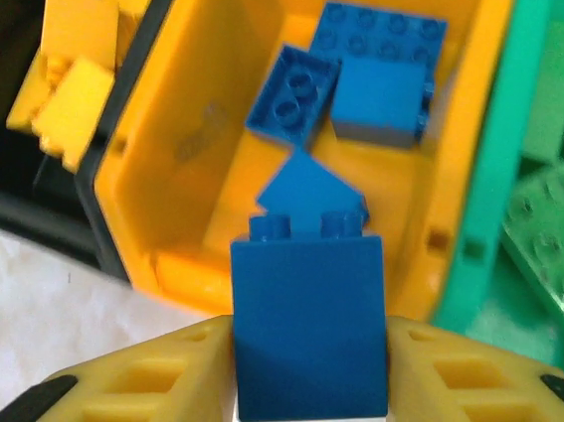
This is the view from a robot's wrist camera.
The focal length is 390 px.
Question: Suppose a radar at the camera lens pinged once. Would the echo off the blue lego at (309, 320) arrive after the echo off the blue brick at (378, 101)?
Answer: No

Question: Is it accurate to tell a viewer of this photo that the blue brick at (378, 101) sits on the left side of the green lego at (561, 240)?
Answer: Yes

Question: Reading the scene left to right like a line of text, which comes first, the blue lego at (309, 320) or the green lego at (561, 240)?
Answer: The blue lego

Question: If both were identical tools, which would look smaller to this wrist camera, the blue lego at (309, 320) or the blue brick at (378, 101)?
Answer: The blue brick

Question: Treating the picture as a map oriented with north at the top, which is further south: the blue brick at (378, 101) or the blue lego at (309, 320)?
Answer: The blue lego

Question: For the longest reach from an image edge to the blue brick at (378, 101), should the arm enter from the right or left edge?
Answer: Left

